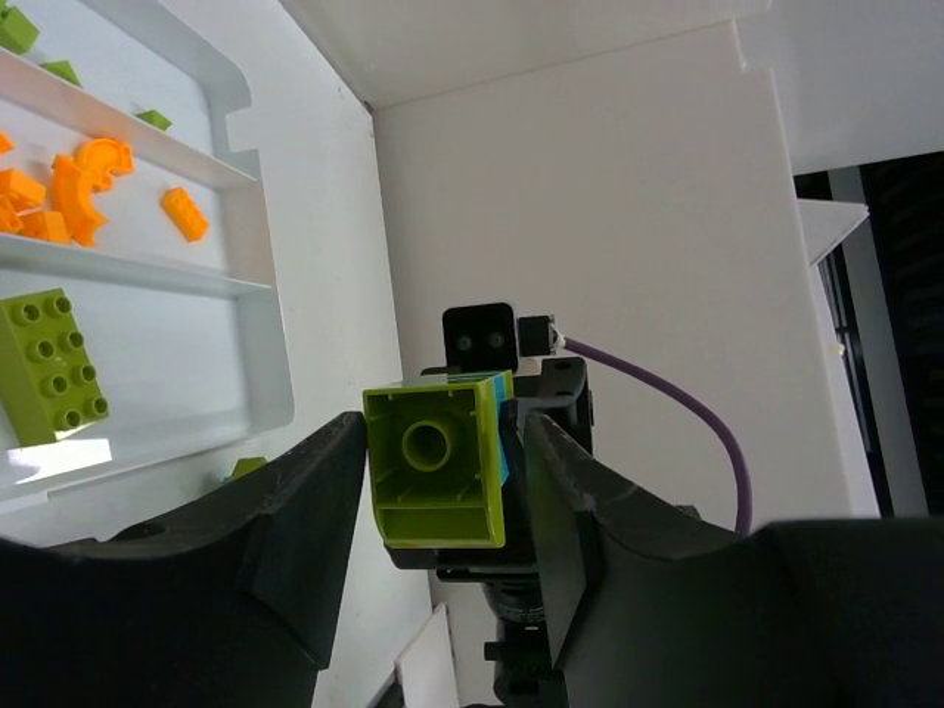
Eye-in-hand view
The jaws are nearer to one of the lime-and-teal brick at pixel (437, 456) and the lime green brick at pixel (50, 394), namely the lime-and-teal brick.
